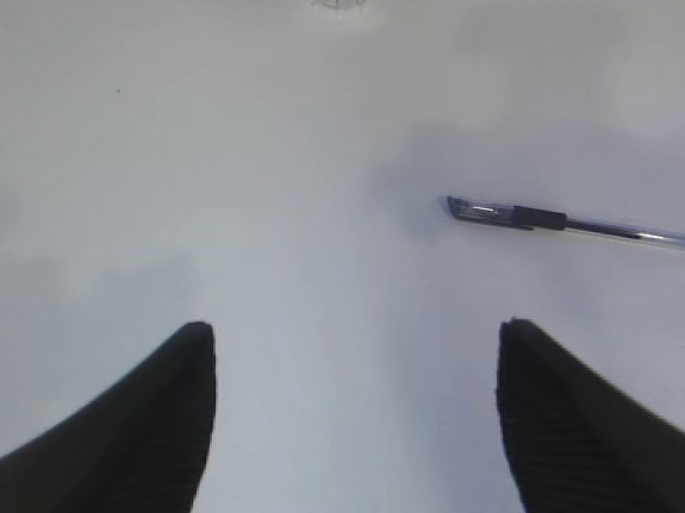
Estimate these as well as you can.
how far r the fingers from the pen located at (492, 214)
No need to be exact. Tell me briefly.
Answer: roughly 24 cm
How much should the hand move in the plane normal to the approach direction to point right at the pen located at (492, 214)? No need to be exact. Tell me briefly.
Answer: Move the gripper 8 cm right and 5 cm down.
